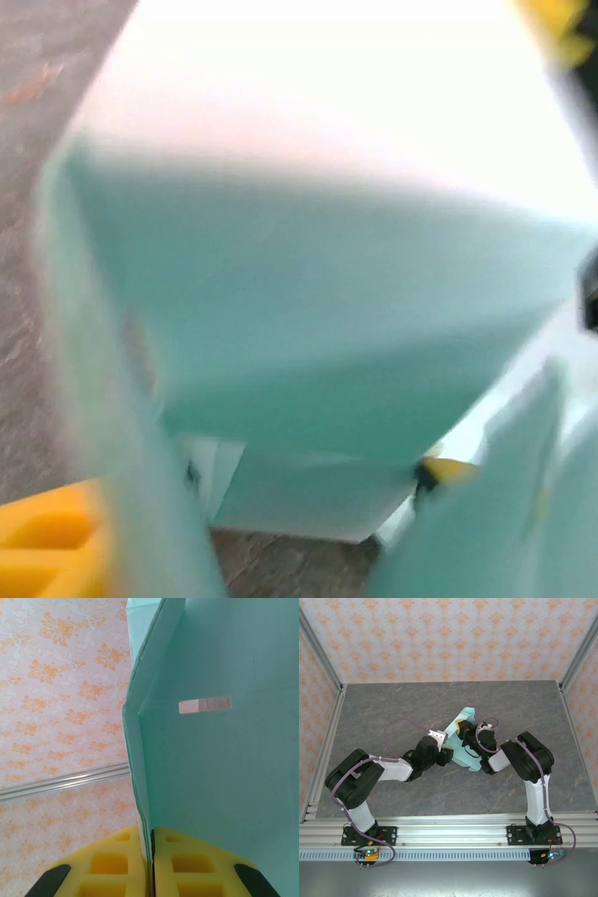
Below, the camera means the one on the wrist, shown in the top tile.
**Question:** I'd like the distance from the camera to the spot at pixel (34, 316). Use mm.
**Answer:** 148 millimeters

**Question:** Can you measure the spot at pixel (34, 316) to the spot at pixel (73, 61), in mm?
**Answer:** 120 millimeters

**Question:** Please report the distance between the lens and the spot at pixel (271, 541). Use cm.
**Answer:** 13.1 centimeters

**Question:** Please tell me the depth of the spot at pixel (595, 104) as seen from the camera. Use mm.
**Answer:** 72 millimeters

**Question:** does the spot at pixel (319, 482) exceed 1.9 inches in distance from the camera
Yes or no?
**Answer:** yes

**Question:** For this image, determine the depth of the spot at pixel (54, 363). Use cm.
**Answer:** 14.2 centimeters

